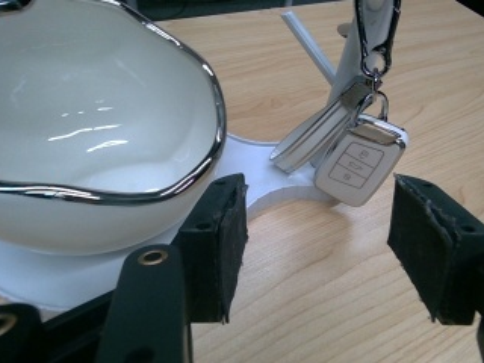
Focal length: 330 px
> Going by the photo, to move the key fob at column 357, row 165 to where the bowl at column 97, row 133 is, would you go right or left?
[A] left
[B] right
A
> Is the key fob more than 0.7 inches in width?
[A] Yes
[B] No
A
